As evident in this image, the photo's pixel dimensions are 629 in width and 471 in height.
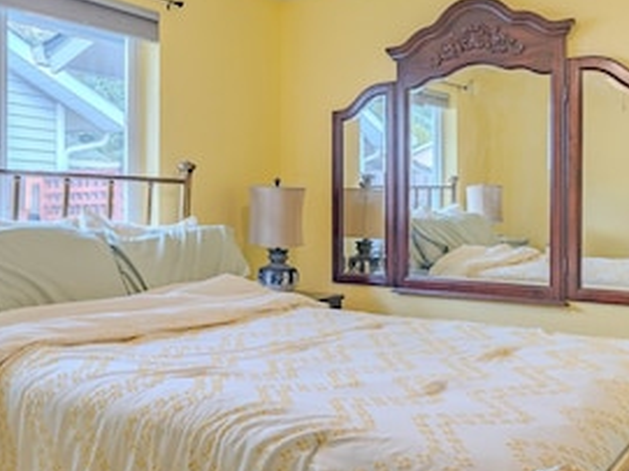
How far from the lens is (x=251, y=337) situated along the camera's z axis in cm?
220

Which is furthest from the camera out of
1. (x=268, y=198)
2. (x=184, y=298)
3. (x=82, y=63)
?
(x=268, y=198)

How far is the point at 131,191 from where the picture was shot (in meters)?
3.30

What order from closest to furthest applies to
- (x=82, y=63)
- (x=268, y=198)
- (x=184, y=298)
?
(x=184, y=298), (x=82, y=63), (x=268, y=198)

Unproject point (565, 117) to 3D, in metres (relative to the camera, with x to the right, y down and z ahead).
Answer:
(1.11, -0.54, 3.30)

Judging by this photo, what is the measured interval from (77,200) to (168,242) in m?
0.54

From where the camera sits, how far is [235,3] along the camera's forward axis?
12.7ft

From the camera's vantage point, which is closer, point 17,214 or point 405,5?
point 17,214

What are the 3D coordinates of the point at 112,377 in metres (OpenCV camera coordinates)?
(-0.50, 0.34, 1.64)

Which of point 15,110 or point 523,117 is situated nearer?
point 15,110

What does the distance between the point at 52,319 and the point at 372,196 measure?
7.05ft

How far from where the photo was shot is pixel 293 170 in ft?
13.8

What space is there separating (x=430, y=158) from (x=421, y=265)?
561 millimetres

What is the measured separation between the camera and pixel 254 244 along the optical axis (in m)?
3.82

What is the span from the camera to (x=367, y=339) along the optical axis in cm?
225

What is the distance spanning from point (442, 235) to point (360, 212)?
46cm

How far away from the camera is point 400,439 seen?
1.26 meters

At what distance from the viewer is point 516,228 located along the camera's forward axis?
3.46 meters

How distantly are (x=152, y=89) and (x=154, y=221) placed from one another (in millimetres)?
665

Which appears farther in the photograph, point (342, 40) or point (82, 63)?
point (342, 40)

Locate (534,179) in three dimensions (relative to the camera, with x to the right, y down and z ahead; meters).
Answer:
(1.00, -0.27, 3.39)

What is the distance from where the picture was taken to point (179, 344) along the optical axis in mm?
2052

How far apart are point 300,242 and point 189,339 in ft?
5.19
